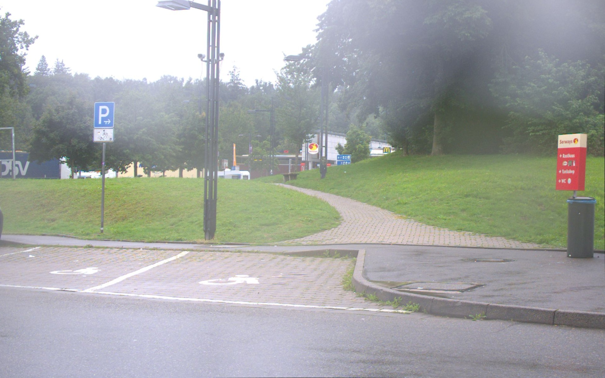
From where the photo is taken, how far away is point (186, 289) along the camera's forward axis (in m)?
15.0

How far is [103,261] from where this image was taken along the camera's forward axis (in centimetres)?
1912

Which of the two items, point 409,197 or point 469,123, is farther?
point 469,123

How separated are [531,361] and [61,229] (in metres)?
20.0

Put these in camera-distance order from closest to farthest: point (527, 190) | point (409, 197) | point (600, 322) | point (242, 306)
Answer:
point (600, 322) < point (242, 306) < point (527, 190) < point (409, 197)

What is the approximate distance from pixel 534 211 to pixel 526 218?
825 mm

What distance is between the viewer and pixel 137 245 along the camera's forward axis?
22179mm

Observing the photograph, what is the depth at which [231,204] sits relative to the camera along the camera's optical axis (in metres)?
27.3

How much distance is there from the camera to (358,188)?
127ft

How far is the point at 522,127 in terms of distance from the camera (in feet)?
144

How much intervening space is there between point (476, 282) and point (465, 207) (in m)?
14.0

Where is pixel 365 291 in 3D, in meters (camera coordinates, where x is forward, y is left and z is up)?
(13.86, -0.84, -1.36)

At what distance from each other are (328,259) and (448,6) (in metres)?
24.8

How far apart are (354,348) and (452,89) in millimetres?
37333

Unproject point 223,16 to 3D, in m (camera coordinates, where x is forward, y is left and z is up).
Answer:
(23.24, 1.67, 3.60)

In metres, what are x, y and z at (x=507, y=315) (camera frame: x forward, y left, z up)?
(11.10, -2.13, -1.33)

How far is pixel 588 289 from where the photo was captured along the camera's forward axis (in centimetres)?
1324

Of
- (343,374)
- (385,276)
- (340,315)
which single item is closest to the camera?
(343,374)

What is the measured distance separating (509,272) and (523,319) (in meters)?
4.33

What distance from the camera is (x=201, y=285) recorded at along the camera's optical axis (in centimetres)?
1545

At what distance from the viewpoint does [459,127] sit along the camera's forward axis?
149 feet

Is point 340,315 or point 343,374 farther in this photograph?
point 340,315

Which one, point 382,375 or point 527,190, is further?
point 527,190
